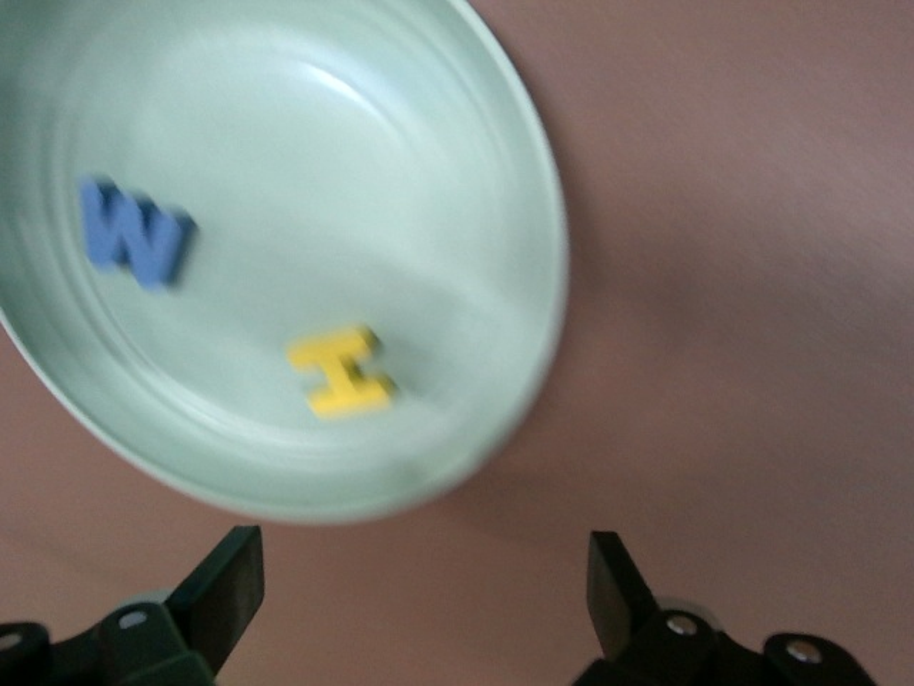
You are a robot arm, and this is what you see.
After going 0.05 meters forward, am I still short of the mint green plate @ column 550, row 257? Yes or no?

No.

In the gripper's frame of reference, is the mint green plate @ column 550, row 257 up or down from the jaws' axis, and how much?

Up 0.090 meters.

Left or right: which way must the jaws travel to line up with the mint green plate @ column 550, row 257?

Right.

